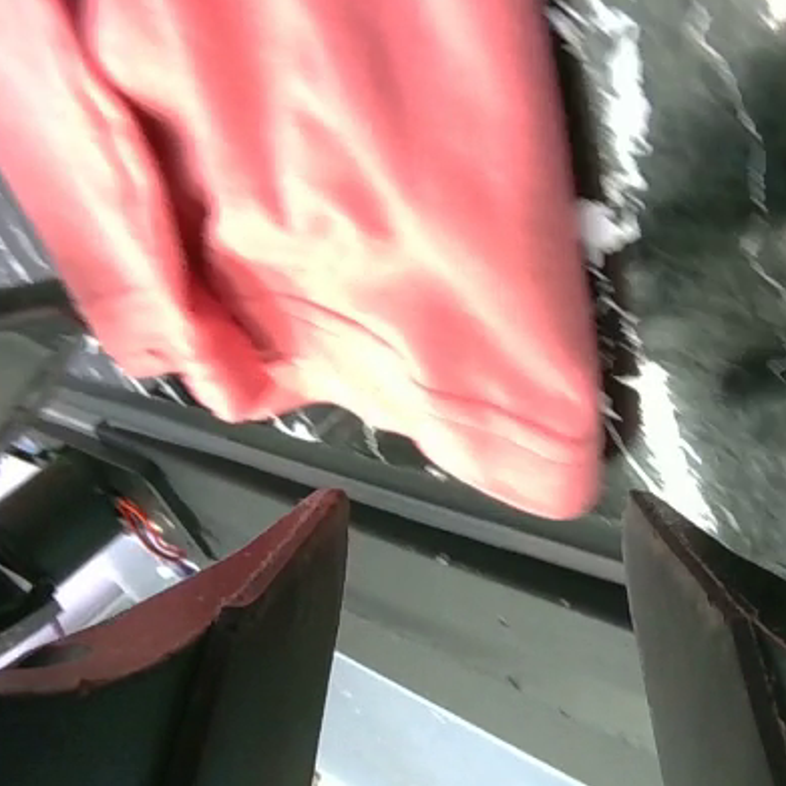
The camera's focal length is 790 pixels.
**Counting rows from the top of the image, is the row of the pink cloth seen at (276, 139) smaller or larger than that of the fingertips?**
The row number is smaller for the pink cloth seen at (276, 139).

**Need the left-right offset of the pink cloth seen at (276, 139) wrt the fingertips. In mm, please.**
Around 38 mm to the left.

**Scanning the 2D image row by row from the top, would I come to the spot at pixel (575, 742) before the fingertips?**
No.

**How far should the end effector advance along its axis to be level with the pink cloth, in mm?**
Close to 52 mm.

